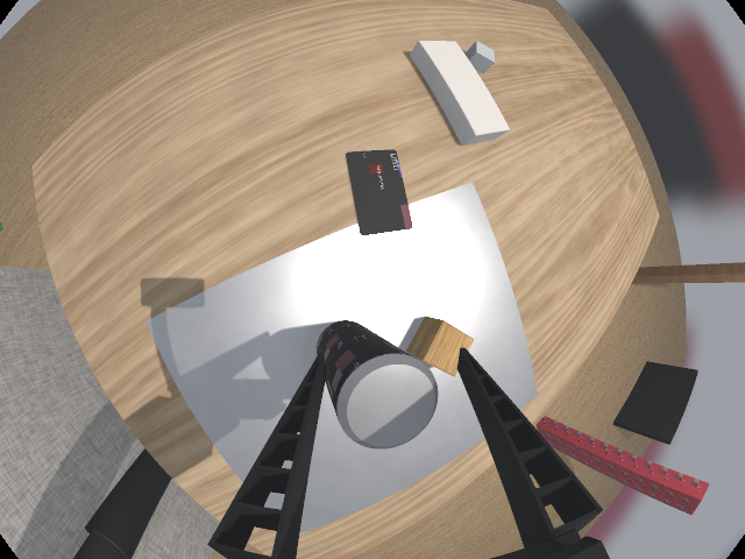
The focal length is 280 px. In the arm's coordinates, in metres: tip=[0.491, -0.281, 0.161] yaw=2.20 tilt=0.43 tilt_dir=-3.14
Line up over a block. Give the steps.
Block: at (439, 344)
Going straight down, the gripper lands at: (353, 331)
Error right in the picture ≈ 0.068 m
Error up in the picture ≈ -0.011 m
Picture right, in the arm's axes = (cos(yaw), sin(yaw)) = (cos(2.20), sin(2.20)) = (-0.589, 0.808)
Picture up, in the arm's axes = (-sin(yaw), cos(yaw)) = (-0.808, -0.589)
Move = error right × picture right + error up × picture up = 0.068 × (-0.589, 0.808) + (-0.011) × (-0.808, -0.589) = (-0.031, 0.061) m
Target = tip + move = (0.491, -0.281) + (-0.031, 0.061) = (0.460, -0.220) m
Distance to move = √((-0.031)² + 0.061²) = 0.068 m
Lined up already (within 0.02 m)? 0.068 ≥ 0.02, so no
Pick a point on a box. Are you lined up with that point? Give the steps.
Box: at (459, 91)
Going straight down, the gripper lands at: (353, 331)
Error right in the picture ≈ 0.120 m
Error up in the picture ≈ 0.259 m
Picture right, in the arm's axes = (cos(yaw), sin(yaw)) = (cos(2.20), sin(2.20)) = (-0.589, 0.808)
Picture up, in the arm's axes = (-sin(yaw), cos(yaw)) = (-0.808, -0.589)
Move = error right × picture right + error up × picture up = 0.120 × (-0.589, 0.808) + 0.259 × (-0.808, -0.589) = (-0.280, -0.056) m
Target = tip + move = (0.491, -0.281) + (-0.280, -0.056) = (0.211, -0.337) m
Distance to move = √((-0.280)² + (-0.056)²) = 0.286 m
Lined up (within 0.02 m)? 0.286 ≥ 0.02, so no
